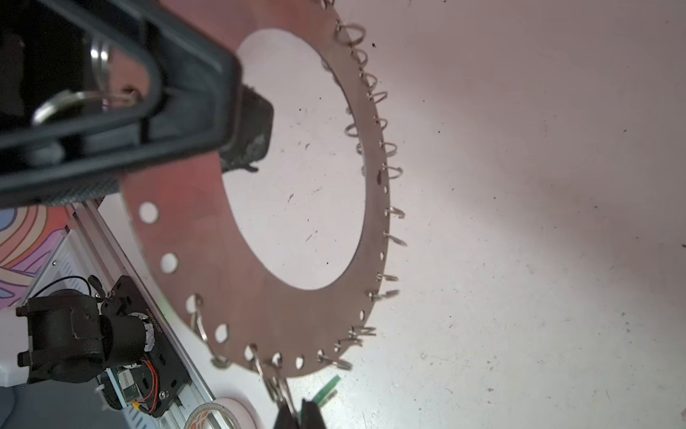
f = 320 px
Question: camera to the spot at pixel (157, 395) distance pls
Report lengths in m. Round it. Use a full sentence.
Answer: Looking through the camera, the spot at pixel (157, 395) is about 0.36 m away.

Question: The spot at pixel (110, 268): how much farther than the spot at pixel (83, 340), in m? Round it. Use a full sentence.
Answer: Relative to the camera, the spot at pixel (110, 268) is deeper than the spot at pixel (83, 340) by 0.17 m.

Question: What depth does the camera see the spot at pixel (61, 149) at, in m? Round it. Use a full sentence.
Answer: From where the picture was taken, the spot at pixel (61, 149) is about 0.05 m away.

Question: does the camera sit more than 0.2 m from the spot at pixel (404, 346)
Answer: yes

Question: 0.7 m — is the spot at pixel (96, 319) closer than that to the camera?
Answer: yes

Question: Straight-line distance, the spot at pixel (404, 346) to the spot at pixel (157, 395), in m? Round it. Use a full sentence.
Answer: Going straight from the spot at pixel (404, 346) to the spot at pixel (157, 395) covers 0.31 m.

